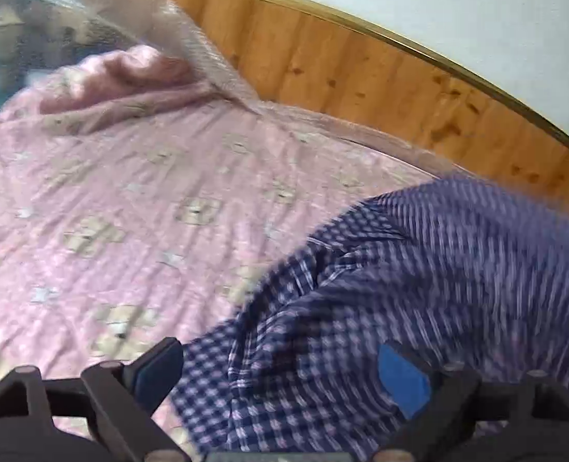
Compute the depth of pixel (x=141, y=438) in camera coordinates.
=> 0.062 m
Given 1 m, is pixel (x=122, y=182) nearer the camera than that? Yes or no?
=> Yes
In this picture, how far from the camera is pixel (x=177, y=205)?
=> 0.461 m
Estimate how far from the lens pixel (x=113, y=96) is.
=> 0.539 m
Who is nearer to the camera, pixel (x=500, y=107) or pixel (x=21, y=321)?
=> Pixel (x=21, y=321)
